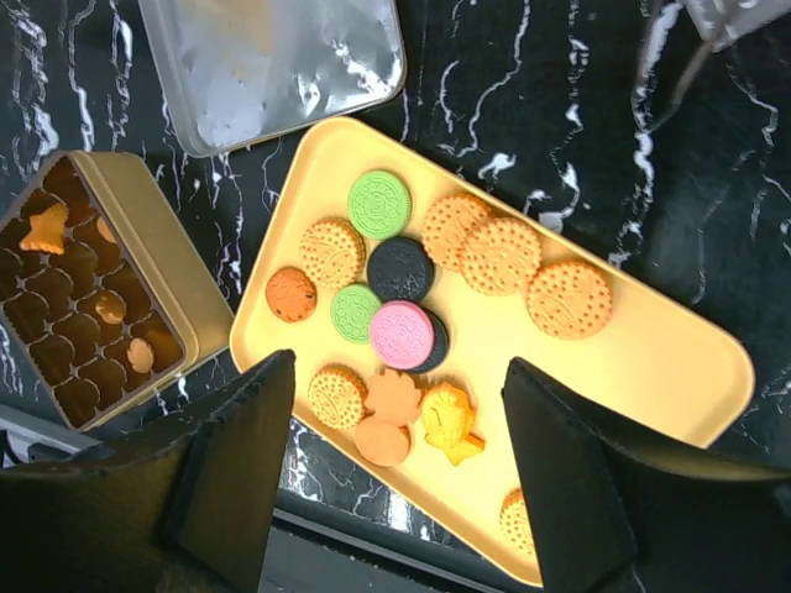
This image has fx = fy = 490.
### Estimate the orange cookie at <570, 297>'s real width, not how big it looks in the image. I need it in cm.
4.6 cm

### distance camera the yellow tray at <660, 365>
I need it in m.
0.278 m

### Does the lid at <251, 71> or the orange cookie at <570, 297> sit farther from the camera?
the lid

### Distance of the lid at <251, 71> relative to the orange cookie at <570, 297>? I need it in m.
0.262 m

